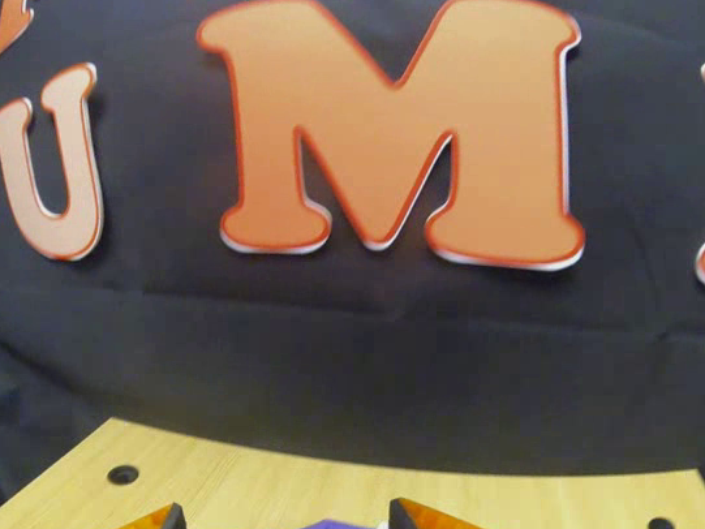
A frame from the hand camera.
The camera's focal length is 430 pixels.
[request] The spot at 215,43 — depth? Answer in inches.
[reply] ~13.9 in
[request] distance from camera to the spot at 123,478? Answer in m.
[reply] ~0.483 m
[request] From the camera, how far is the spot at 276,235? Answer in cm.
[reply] ~42.6 cm
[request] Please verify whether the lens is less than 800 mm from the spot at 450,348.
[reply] yes
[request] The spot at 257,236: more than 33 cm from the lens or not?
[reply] yes
